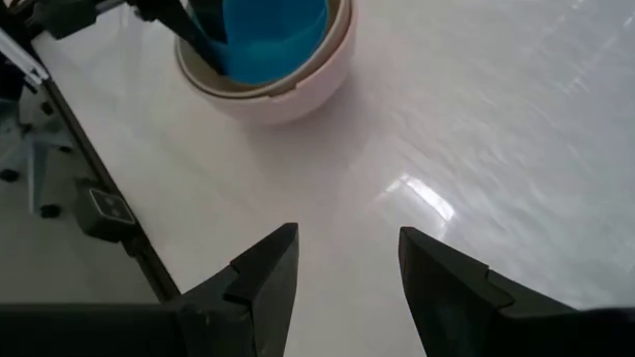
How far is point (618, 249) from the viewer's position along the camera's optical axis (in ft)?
0.786

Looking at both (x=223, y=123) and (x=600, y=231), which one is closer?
(x=600, y=231)

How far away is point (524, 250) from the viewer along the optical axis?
254mm

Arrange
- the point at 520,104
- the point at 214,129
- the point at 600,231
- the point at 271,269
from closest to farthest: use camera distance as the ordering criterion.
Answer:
the point at 271,269, the point at 600,231, the point at 520,104, the point at 214,129

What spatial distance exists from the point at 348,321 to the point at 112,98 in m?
0.411

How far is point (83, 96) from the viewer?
0.456 metres

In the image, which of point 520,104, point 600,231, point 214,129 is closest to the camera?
point 600,231

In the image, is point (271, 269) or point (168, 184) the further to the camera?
point (168, 184)

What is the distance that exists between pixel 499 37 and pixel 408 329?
0.299m

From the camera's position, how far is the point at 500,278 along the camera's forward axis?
2.67 inches

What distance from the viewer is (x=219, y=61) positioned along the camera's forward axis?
290 mm

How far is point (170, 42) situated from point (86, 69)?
0.450ft

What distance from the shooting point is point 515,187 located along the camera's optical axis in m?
0.274

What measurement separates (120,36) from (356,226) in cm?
45.9

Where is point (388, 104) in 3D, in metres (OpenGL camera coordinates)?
(0.072, 0.075, -0.339)

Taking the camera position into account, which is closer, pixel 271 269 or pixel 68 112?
pixel 271 269

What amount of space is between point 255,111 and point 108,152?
0.232 m

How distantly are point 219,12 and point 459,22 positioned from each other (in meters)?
0.254

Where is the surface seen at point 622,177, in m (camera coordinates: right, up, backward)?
(0.240, 0.000, -0.262)

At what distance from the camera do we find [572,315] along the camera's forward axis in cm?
4.1

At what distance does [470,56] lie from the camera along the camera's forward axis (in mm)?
340

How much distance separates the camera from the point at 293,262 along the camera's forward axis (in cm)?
9.7

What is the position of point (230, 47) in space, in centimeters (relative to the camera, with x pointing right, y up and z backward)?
(-7.4, 11.1, -28.4)
